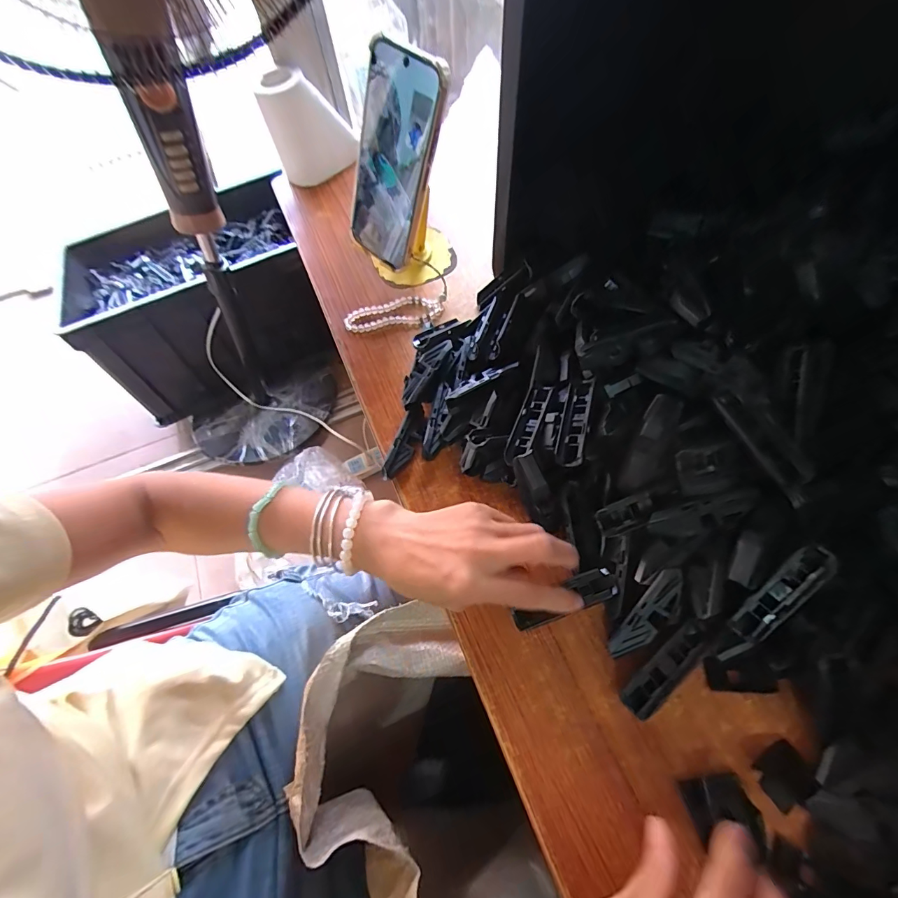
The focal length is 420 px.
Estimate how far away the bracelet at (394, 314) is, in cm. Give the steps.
Edge pixels: (343, 319), (443, 309)
Real size ≈ 10.7 cm
Size in the image = sqrt((443 - 343)^2 + (319 - 309)^2) = 100 px
Depth = focal length * real size / size in the image = 420 * 10.7 / 100 = 44.9 cm
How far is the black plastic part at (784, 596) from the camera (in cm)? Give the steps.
Edge pixels: (716, 657), (828, 550)
Real size ≈ 10.0 cm
Size in the image = sqrt((828 - 716)^2 + (657 - 550)^2) = 155 px
Depth = focal length * real size / size in the image = 420 * 10.0 / 155 = 27.1 cm
